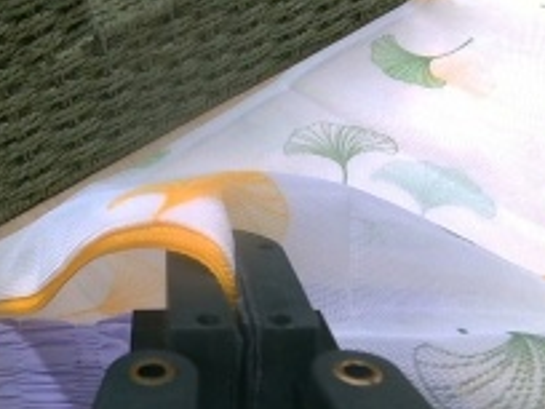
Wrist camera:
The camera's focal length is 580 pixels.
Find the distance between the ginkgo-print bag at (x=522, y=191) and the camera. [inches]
11 inches
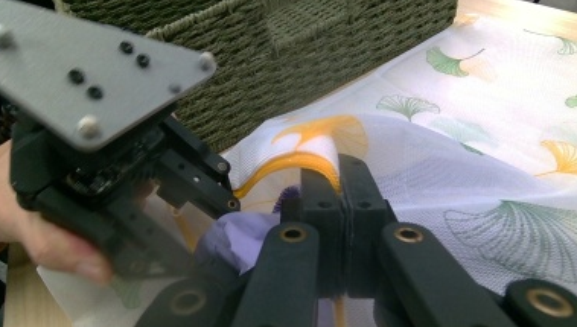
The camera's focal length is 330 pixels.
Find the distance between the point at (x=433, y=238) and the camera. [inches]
3 inches
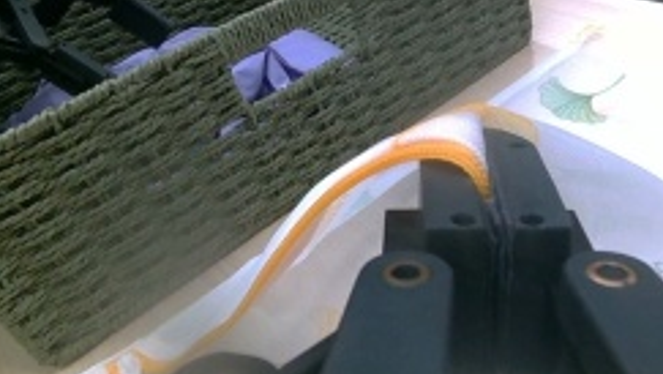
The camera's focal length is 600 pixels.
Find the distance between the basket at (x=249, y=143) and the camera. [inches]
13 inches
